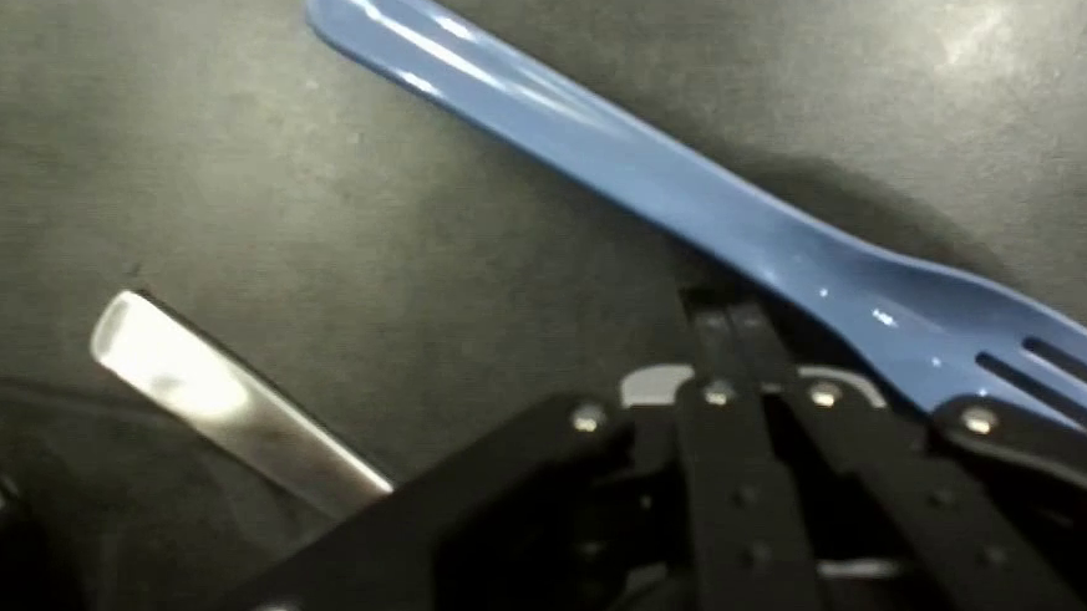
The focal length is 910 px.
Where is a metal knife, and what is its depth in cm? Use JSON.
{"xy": [230, 401], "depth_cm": 19.6}
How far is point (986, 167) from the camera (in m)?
0.17
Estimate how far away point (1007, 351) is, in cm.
16.4
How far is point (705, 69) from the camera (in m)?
0.18
